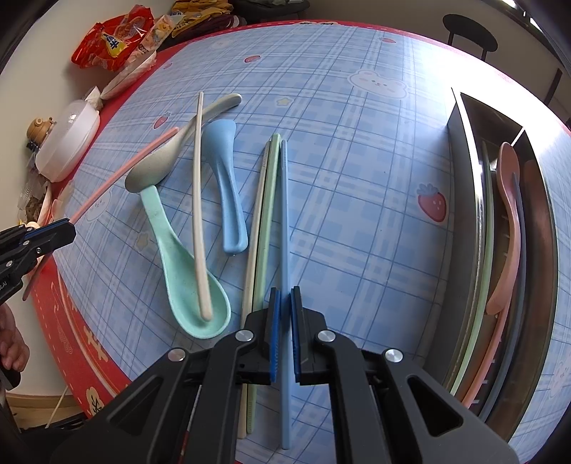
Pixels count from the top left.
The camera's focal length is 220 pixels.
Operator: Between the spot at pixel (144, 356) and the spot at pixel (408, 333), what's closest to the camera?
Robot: The spot at pixel (408, 333) is the nearer one.
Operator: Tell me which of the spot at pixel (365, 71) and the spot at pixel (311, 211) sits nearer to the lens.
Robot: Pretty sure it's the spot at pixel (311, 211).
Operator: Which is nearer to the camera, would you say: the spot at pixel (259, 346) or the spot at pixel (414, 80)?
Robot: It looks like the spot at pixel (259, 346) is nearer.
